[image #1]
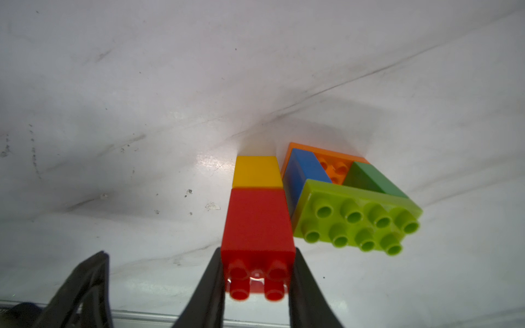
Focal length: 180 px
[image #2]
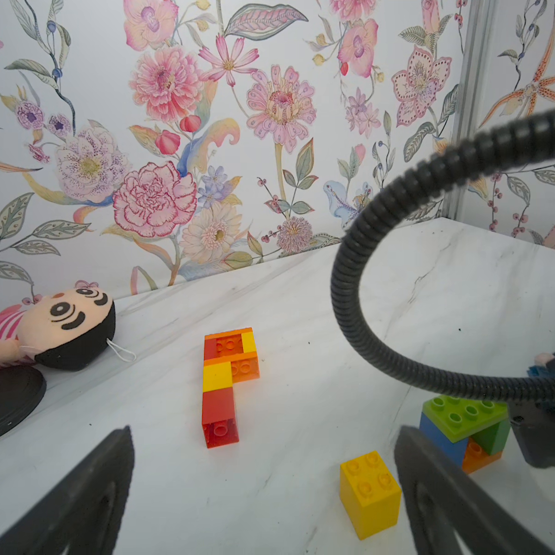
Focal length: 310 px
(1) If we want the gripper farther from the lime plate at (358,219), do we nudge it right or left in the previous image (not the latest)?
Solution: Left.
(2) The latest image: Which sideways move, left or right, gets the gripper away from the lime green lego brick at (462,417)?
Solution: Left.
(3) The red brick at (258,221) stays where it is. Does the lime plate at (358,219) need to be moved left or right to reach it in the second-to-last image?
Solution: Left.
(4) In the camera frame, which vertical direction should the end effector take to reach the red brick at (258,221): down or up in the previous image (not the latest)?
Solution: Up.
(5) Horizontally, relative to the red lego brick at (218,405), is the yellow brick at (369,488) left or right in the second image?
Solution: Right.
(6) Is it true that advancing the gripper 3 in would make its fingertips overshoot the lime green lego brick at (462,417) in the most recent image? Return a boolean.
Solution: False
